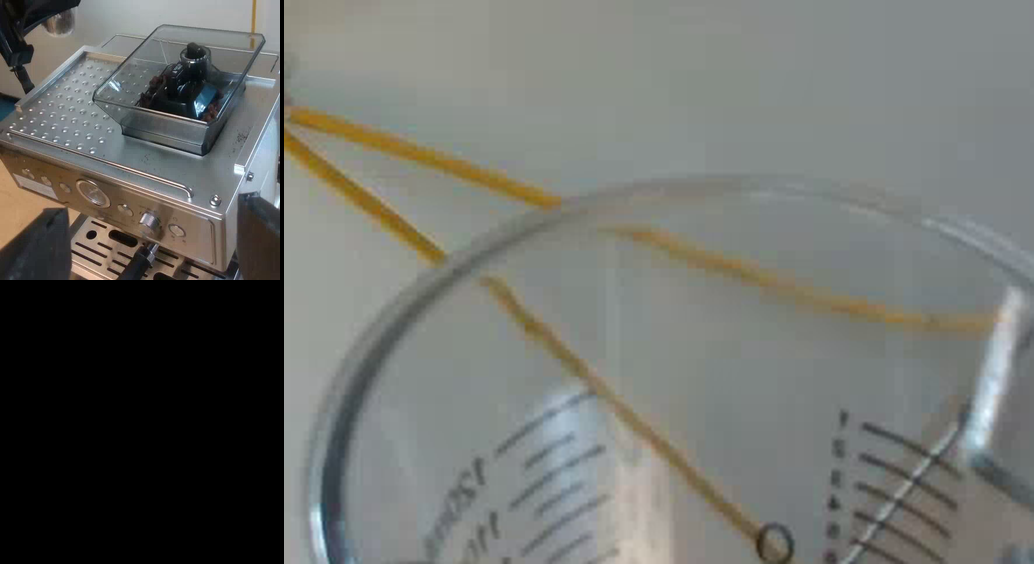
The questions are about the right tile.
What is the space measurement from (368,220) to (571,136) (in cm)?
14.7

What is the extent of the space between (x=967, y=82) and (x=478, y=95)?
383mm

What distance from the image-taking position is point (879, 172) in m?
1.04

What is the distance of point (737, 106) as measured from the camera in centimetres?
97.9

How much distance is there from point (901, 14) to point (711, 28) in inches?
6.07

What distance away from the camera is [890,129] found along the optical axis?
103.6cm

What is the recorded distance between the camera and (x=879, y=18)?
1.00 m

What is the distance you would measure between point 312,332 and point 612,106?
0.824 ft

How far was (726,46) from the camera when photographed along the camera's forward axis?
958 millimetres

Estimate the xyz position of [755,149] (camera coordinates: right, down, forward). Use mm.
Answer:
(70, -96, 997)

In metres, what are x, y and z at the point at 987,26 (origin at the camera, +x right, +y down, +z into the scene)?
(0.247, -0.191, 1.035)

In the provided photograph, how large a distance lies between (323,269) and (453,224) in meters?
0.09

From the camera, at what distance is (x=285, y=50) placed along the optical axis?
84.7 cm

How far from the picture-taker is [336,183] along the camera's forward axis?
0.86 metres

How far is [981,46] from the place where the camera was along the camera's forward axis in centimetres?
104.0

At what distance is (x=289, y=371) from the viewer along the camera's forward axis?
91.6 cm

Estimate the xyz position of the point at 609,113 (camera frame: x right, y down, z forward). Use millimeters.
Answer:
(-34, -114, 940)

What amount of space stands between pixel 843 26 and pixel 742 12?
83 mm
